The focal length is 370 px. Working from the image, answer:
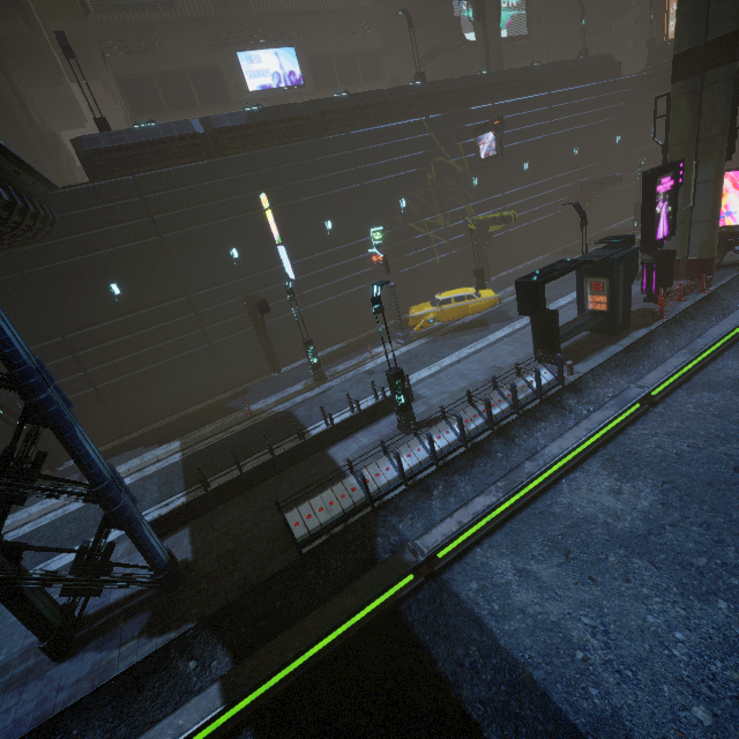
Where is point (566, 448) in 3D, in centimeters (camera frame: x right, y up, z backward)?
(605, -243, -1135)

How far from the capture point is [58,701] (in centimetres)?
802

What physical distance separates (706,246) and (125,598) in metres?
27.4

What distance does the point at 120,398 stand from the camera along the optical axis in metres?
19.8

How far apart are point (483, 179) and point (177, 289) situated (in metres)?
22.7

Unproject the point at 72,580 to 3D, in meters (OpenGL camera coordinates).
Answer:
(-6.98, -4.95, -8.68)

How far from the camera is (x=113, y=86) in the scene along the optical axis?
3022cm

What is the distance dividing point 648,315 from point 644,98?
30.7m

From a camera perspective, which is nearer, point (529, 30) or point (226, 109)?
point (226, 109)

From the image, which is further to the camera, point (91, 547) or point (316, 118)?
point (316, 118)

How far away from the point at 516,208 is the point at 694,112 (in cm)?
1330

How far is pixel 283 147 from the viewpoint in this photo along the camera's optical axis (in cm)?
2052

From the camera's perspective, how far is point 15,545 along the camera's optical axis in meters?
8.62

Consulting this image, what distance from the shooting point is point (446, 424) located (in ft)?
40.5

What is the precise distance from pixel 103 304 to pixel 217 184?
333 inches

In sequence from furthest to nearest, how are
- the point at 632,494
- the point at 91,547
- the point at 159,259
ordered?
the point at 159,259 → the point at 632,494 → the point at 91,547

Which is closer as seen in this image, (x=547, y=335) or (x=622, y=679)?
(x=622, y=679)

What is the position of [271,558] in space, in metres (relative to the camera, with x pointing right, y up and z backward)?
(-2.65, -5.12, -10.02)

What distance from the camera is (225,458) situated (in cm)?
1534

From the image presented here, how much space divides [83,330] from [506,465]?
20.2m

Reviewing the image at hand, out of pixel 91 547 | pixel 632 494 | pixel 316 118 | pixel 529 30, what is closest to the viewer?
pixel 91 547

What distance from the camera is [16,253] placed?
16.4 m

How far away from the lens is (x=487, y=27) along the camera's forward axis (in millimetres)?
28750
